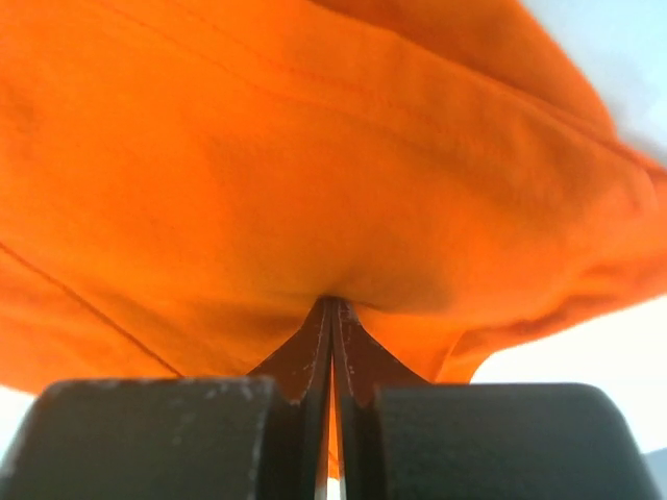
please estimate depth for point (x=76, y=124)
4.7 in
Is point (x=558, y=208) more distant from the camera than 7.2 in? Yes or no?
no
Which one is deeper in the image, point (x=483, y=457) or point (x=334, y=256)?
point (x=334, y=256)
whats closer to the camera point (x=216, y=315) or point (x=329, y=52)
point (x=329, y=52)
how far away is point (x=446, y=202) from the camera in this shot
5.1 in
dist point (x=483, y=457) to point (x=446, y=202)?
4.3 in
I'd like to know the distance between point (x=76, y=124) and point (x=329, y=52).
3.1 in
